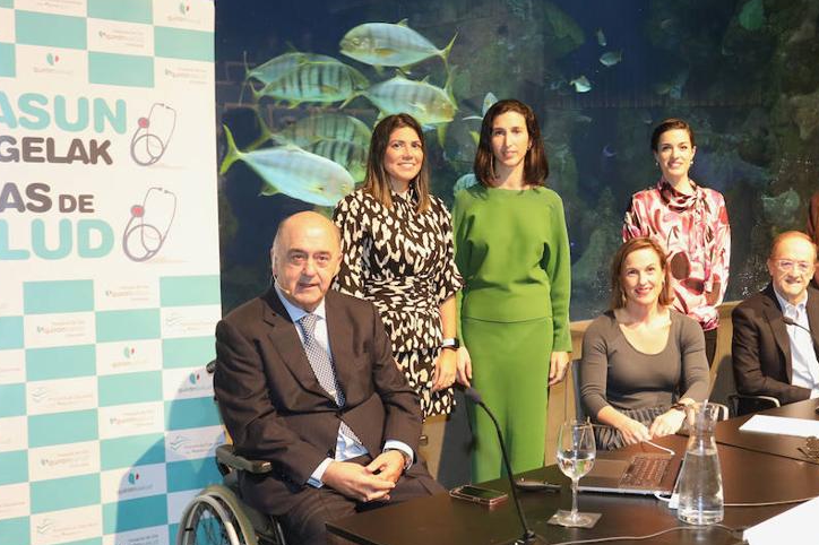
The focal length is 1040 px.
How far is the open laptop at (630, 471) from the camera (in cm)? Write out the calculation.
Endpoints: (581, 479), (676, 482)
Real size ≈ 19.5 cm
Size in pixels = √((676 − 581)² + (482 − 479)²) = 95 px
Depth = focal length × real size / size in pixels = 1040 × 19.5 / 95 = 213.5 cm
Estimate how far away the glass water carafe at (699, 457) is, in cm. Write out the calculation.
Endpoints: (698, 405), (703, 526)
Real size ≈ 21.8 cm
Size in pixels = √((703 − 698)² + (526 − 405)²) = 121 px
Depth = focal length × real size / size in pixels = 1040 × 21.8 / 121 = 187.4 cm
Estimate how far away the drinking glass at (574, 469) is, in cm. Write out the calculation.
Endpoints: (585, 421), (572, 528)
Real size ≈ 19.8 cm
Size in pixels = √((585 − 572)² + (528 − 421)²) = 108 px
Depth = focal length × real size / size in pixels = 1040 × 19.8 / 108 = 190.7 cm
